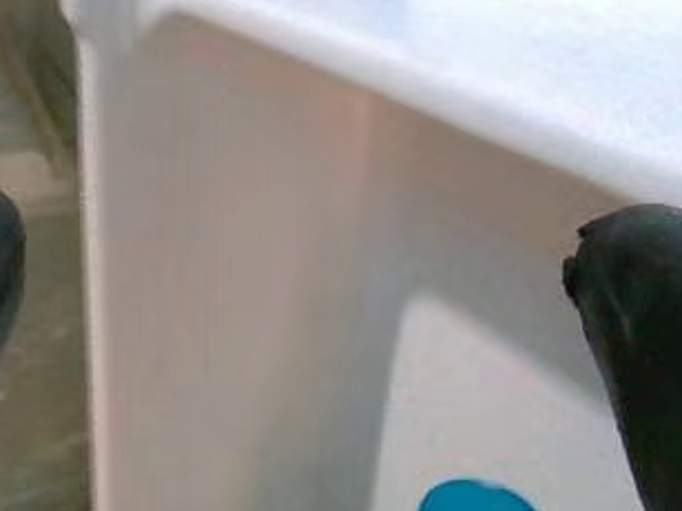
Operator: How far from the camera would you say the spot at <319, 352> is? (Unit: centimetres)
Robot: 27.6 centimetres
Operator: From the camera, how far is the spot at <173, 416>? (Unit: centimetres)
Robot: 26.9 centimetres
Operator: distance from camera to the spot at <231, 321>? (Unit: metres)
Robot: 0.260 metres
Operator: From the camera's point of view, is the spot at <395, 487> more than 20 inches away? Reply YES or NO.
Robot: NO
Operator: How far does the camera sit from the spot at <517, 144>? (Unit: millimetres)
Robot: 154 millimetres
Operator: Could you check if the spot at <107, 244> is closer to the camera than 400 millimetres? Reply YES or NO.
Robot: YES
